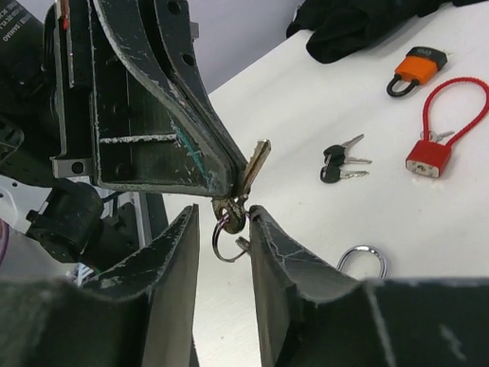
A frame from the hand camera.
Operator: Estimate the camera's range to the orange padlock. In inches, please. A rough figure will do.
Robot: 17 inches
Operator: Roughly how long would you say the orange padlock is in inches? A rough figure will do.
Robot: 3 inches
Operator: I want to know how far the key located at 331,174 is from the camera. In inches, please. A rough figure will do.
Robot: 17 inches
